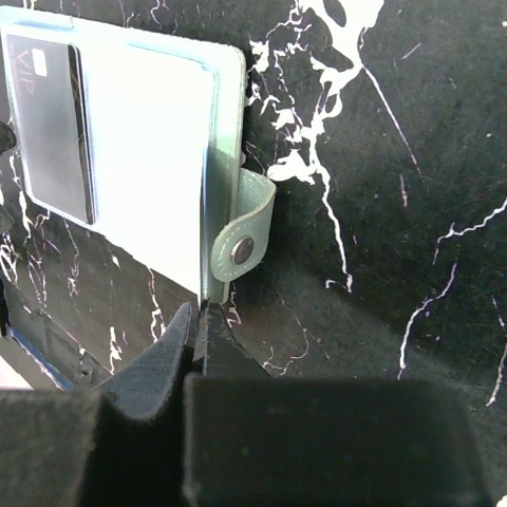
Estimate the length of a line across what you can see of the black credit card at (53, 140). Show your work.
Physical span ≈ 8.6 cm
Opposite edges: (40, 40), (64, 216)
Span in pixels = √((64 − 40)² + (216 − 40)²) = 178 px
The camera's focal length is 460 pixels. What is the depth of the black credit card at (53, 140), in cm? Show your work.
Distance from the camera = focal length × physical span ÷ span in pixels = 460 × 8.6 ÷ 178 = 22.2 cm
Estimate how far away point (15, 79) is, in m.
0.226
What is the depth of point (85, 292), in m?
0.292
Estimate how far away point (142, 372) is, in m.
0.087
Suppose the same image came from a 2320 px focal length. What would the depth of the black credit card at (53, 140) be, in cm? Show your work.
Distance from the camera = focal length × physical span ÷ span in pixels = 2320 × 8.6 ÷ 178 = 112.1 cm
